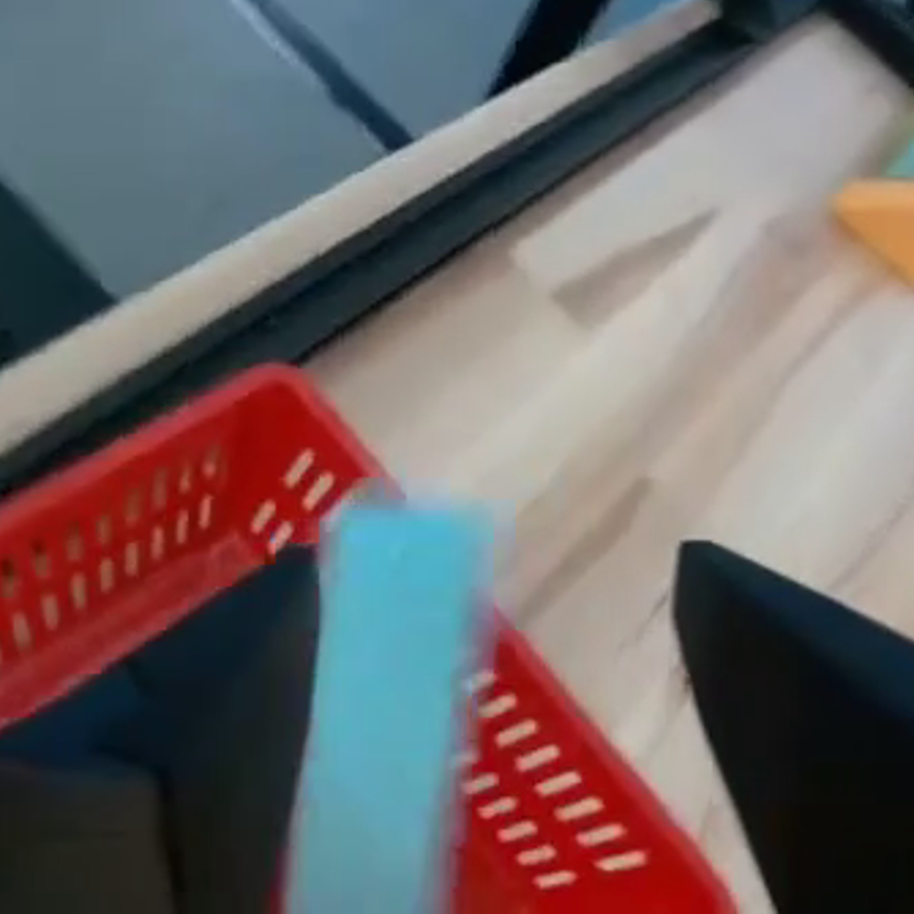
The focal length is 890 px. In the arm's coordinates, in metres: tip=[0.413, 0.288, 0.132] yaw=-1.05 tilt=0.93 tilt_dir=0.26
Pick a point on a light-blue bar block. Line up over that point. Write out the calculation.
Light-blue bar block: pixel (394, 683)
Spot straight below the gripper: (357, 704)
Error right in the image ≈ 0.006 m
Error up in the image ≈ 0.003 m
Image right, in the arm's axes = (cos(yaw), sin(yaw)) = (cos(-1.05), sin(-1.05)) = (0.498, -0.867)
Image up, in the arm's axes = (-sin(yaw), cos(yaw)) = (0.867, 0.498)
Move = error right × image right + error up × image up = 0.006 × (0.498, -0.867) + 0.003 × (0.867, 0.498) = (0.006, -0.004) m
Goal = tip + move = (0.413, 0.288) + (0.006, -0.004) = (0.419, 0.284) m
Distance to move = √(0.006² + (-0.004)²) = 0.007 m
Already lined up (within 0.02 m)? 0.007 < 0.02, so yes
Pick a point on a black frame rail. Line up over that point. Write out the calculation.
Black frame rail: pixel (437, 200)
Spot straight below the gripper: (357, 704)
Error right in the image ≈ 0.030 m
Error up in the image ≈ 0.169 m
Image right, in the arm's axes = (cos(yaw), sin(yaw)) = (cos(-1.05), sin(-1.05)) = (0.498, -0.867)
Image up, in the arm's axes = (-sin(yaw), cos(yaw)) = (0.867, 0.498)
Move = error right × image right + error up × image up = 0.030 × (0.498, -0.867) + 0.169 × (0.867, 0.498) = (0.161, 0.058) m
Goal = tip + move = (0.413, 0.288) + (0.161, 0.058) = (0.574, 0.346) m
Distance to move = √(0.161² + 0.058²) = 0.171 m
Already lined up (within 0.02 m)? 0.171 ≥ 0.02, so no
